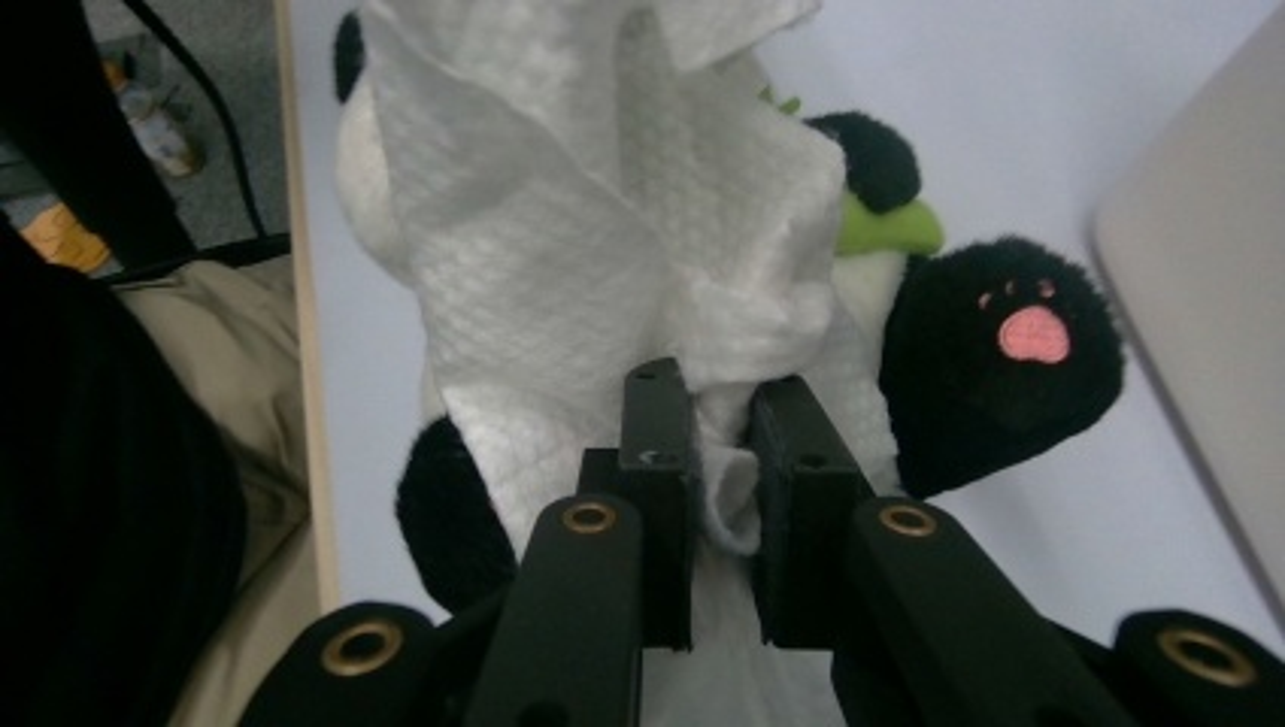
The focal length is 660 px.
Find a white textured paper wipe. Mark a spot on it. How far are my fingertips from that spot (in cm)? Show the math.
Where the fingertips would meet: at (694, 402), depth ≈ 11.2 cm
White textured paper wipe: at (607, 204), depth ≈ 9.3 cm
Forward = object depth - fingertip depth = 9.3 - 11.2 = -1.9 cm
Right of the fingertips ≈ -1.4 cm
Down from the fingertips ≈ -2.9 cm
Total distance = √(forward² + right² + down²) = √((-1.9)² + (-1.4)² + (-2.9)²) = 3.7 cm
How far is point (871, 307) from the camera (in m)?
0.140
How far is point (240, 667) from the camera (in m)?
0.319
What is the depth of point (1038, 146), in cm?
30.2
